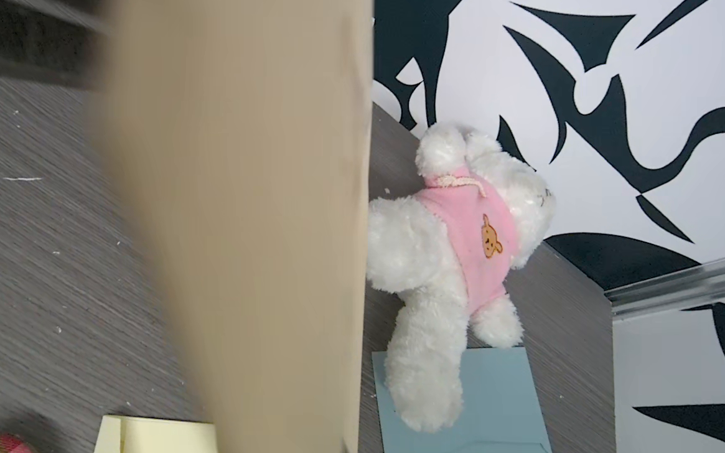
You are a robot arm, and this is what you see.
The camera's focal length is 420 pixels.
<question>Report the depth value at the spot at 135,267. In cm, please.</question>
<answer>32.0 cm</answer>
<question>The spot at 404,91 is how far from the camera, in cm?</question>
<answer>55.3 cm</answer>
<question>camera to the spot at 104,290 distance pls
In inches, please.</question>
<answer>11.9 in</answer>
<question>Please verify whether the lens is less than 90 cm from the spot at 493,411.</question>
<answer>Yes</answer>
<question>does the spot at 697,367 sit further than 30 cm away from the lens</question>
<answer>Yes</answer>
